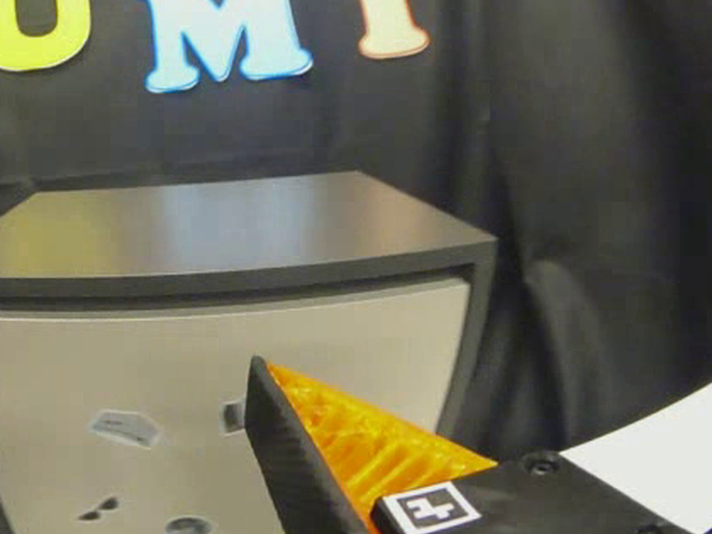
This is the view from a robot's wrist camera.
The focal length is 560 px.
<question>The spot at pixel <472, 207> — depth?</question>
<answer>The range from the camera to the spot at pixel <472, 207> is 119.3 centimeters.</answer>
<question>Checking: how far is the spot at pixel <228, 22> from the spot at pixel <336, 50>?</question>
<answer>Measured in 3D, the distance from the spot at pixel <228, 22> to the spot at pixel <336, 50> is 22.5 centimeters.</answer>
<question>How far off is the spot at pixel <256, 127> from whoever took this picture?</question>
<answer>From where the picture was taken, the spot at pixel <256, 127> is about 102.9 centimeters away.</answer>
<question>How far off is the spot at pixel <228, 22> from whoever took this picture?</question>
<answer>From the viewpoint of this photo, the spot at pixel <228, 22> is 95.3 centimeters away.</answer>
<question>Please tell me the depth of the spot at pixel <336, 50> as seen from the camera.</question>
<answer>The estimated depth of the spot at pixel <336, 50> from the camera is 102.6 centimeters.</answer>
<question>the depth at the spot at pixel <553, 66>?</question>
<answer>The spot at pixel <553, 66> lies at roughly 99.6 centimeters from the camera.</answer>
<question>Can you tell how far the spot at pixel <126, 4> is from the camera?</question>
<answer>Relative to the camera, the spot at pixel <126, 4> sits at a depth of 88.7 centimeters.</answer>
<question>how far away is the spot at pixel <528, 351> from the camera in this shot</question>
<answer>Judging by eye, the spot at pixel <528, 351> is 108.2 centimeters from the camera.</answer>
